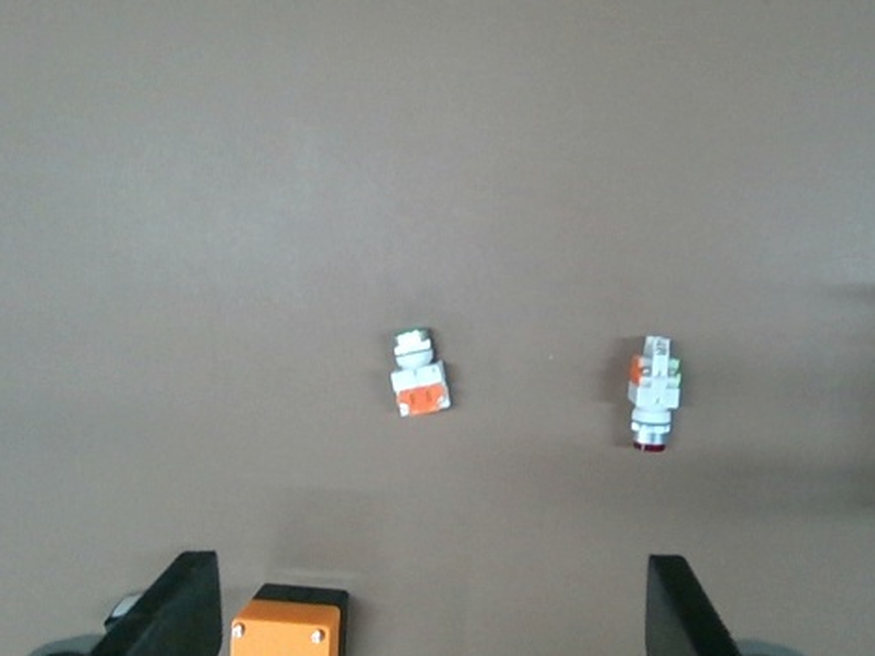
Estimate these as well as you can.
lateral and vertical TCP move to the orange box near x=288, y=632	Left 12.6 centimetres; down 19.1 centimetres
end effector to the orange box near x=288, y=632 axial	33.6 centimetres
